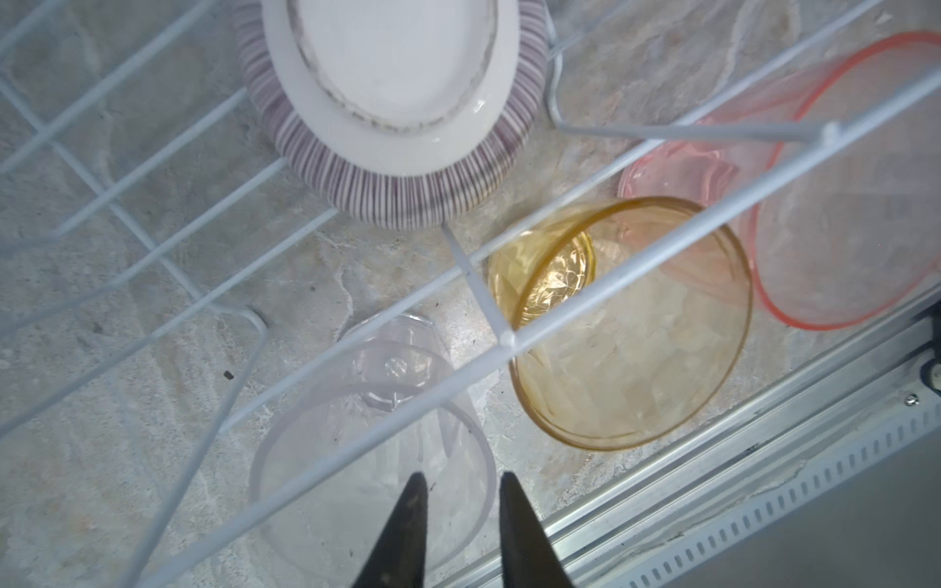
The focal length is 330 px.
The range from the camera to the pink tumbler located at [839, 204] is 21 centimeters.
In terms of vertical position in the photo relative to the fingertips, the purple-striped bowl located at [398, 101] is further up.
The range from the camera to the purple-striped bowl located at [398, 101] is 9 centimeters.
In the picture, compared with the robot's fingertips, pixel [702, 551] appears lower.
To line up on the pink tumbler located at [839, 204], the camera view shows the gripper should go up.
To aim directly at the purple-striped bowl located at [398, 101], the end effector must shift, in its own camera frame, up.
